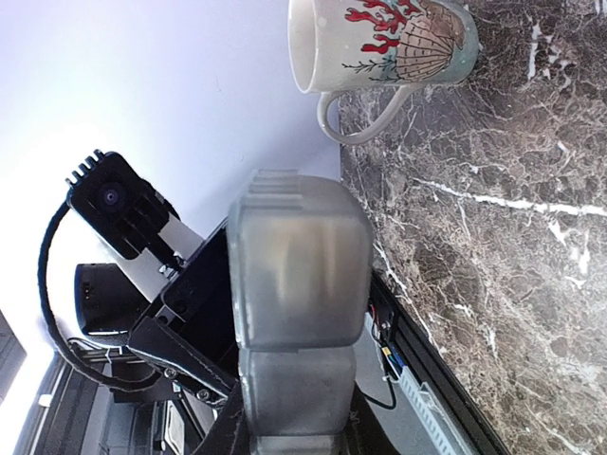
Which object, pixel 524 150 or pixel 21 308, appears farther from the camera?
pixel 21 308

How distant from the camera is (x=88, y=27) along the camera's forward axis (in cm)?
45.2

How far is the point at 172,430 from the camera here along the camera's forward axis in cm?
412.1

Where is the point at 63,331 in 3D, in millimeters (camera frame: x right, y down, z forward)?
(-620, 276, 689)

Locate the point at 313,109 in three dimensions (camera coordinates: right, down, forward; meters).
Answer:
(0.037, -0.230, 0.602)

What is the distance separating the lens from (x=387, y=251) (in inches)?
17.84

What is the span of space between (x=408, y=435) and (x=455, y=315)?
26.0 cm

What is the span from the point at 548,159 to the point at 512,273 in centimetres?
9.5

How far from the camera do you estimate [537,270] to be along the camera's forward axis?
18.8 cm

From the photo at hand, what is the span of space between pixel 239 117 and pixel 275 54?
0.454 feet

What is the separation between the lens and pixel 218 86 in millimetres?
556

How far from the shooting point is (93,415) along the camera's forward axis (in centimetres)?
254.8

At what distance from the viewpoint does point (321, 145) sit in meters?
0.631

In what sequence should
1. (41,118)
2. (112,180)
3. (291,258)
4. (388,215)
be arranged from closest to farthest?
(291,258), (112,180), (388,215), (41,118)

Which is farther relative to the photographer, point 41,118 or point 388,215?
point 41,118

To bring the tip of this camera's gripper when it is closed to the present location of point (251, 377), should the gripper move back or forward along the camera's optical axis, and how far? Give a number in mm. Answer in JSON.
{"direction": "back", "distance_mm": 37}

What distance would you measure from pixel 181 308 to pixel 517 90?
25.9cm

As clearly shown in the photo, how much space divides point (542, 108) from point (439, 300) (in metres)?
0.232

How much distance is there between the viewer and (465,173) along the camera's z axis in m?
0.260

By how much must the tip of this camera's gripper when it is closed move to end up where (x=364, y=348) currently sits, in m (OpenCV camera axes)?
(0.134, 0.179, 0.493)

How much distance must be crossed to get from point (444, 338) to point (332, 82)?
0.290m

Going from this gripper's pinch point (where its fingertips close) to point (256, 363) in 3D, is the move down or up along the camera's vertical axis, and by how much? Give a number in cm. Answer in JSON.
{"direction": "up", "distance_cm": 2.7}

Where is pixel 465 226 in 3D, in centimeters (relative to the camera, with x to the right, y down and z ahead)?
(15.7, -0.2, 27.1)

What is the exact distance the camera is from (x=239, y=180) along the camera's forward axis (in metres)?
0.637

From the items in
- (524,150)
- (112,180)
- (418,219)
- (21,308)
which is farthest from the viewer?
(21,308)

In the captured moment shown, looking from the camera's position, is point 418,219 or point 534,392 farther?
point 418,219

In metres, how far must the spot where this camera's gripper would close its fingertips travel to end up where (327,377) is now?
0.045
